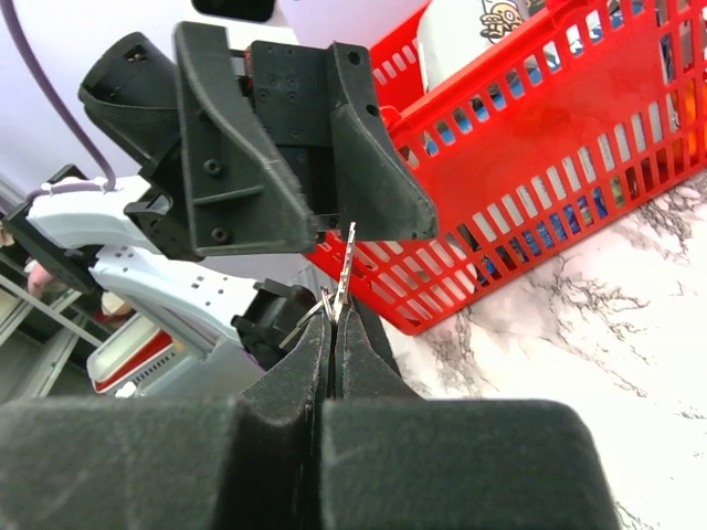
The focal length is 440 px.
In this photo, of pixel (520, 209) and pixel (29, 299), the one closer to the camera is pixel (520, 209).
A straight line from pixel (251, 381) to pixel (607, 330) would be 0.480 m long.
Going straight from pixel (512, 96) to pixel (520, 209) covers 0.109 m.
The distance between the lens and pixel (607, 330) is 0.367 m.
